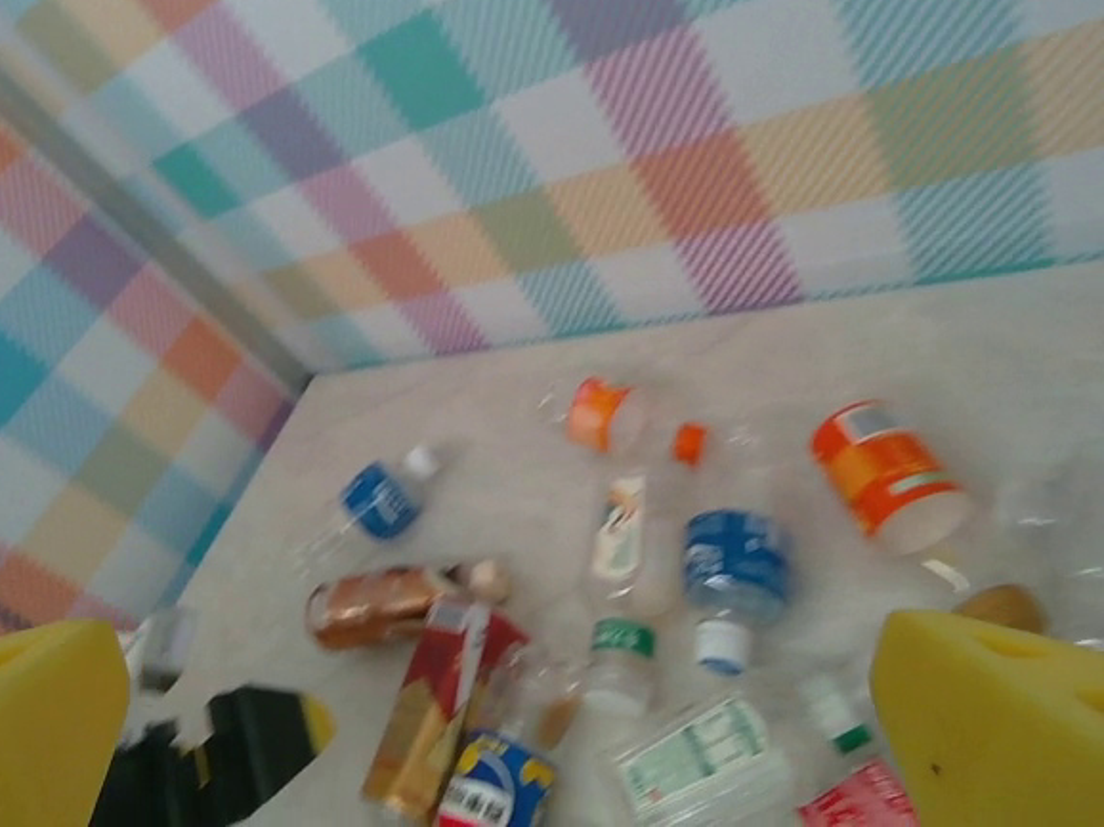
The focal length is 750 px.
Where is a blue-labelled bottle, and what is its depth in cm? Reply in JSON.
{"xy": [736, 545], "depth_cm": 44.8}
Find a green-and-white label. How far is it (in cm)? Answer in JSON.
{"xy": [728, 736], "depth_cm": 38.0}
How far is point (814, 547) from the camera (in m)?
0.48
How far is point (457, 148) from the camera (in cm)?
66.4
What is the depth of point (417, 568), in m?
0.61
